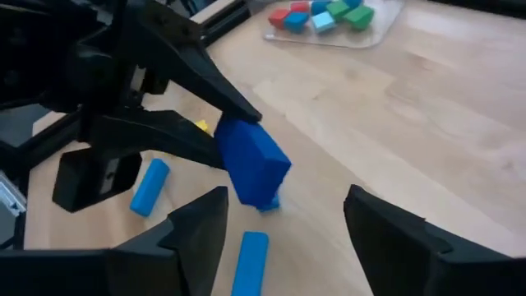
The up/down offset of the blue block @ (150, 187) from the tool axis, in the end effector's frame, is 0.12 m down.
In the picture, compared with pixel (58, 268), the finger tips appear higher.
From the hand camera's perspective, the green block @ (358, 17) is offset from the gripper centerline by 0.10 m up.
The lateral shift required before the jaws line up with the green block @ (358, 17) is 0.14 m right.
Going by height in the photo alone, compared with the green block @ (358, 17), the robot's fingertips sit lower.
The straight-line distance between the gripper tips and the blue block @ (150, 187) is 0.30 m.
